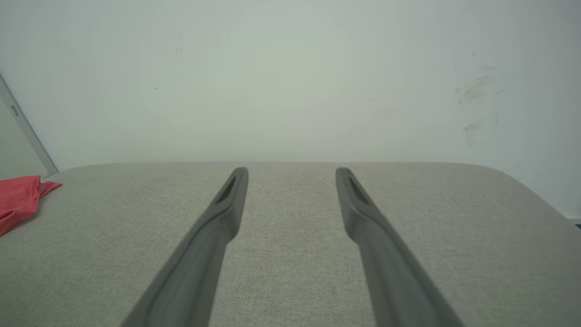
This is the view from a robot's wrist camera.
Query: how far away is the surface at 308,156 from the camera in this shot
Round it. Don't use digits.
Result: Sixty-six centimetres
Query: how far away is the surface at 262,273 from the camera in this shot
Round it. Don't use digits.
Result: Twenty-five centimetres
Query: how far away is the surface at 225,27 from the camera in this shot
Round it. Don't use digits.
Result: Fifty-three centimetres
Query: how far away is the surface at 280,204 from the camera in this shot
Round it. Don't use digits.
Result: Thirty-five centimetres
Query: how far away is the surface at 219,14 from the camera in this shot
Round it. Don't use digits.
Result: Fifty-two centimetres
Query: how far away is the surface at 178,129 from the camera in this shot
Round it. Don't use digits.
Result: Sixty-eight centimetres
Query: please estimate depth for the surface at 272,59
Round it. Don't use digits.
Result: Fifty-five centimetres
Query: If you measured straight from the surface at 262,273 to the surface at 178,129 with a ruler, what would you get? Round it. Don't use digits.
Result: Fifty-eight centimetres
